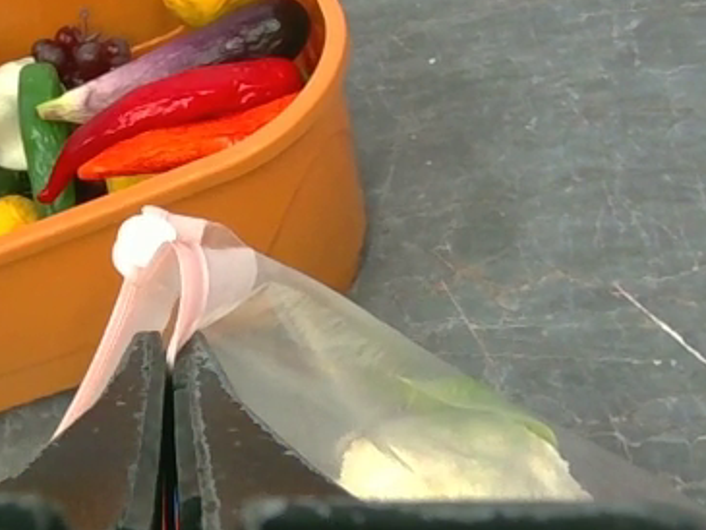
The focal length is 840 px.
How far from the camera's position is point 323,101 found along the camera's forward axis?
14.43 inches

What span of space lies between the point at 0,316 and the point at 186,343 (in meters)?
0.293

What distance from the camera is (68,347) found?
43.3cm

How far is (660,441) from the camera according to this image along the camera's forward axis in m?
0.425

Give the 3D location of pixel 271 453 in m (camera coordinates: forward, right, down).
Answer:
(0.091, -0.009, 0.020)

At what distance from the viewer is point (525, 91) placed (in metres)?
0.576

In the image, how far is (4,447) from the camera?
19.05 inches

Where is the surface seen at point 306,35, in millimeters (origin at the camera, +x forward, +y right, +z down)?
(480, -28, -131)

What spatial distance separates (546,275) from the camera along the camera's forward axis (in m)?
0.489

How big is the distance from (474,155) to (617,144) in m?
0.081

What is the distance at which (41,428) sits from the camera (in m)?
0.487

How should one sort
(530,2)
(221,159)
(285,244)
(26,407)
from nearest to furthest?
(221,159) → (285,244) → (26,407) → (530,2)

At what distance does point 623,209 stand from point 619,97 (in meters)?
0.089

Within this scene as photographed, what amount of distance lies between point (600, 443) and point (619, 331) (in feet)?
0.207

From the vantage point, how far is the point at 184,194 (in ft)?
1.160

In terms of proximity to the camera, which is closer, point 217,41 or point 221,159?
point 221,159

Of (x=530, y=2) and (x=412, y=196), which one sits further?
(x=530, y=2)
